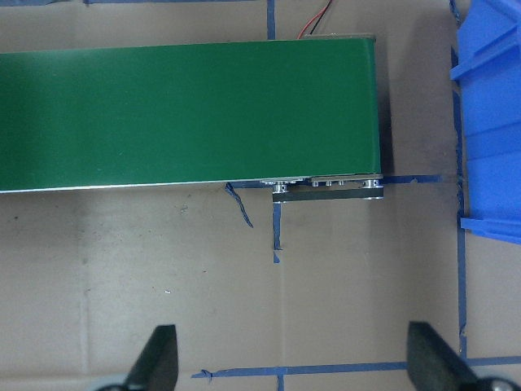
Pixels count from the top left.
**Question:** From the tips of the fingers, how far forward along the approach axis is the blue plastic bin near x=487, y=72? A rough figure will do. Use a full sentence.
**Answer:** The blue plastic bin near x=487, y=72 lies ahead of the gripper tips, along the gripper axis, by 28 cm.

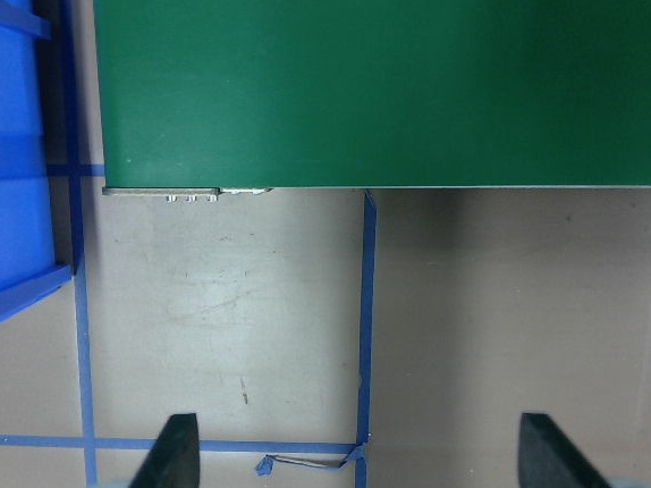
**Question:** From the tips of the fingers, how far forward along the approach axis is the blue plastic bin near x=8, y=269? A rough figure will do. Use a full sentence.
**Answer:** The blue plastic bin near x=8, y=269 lies ahead of the gripper tips, along the gripper axis, by 21 cm.

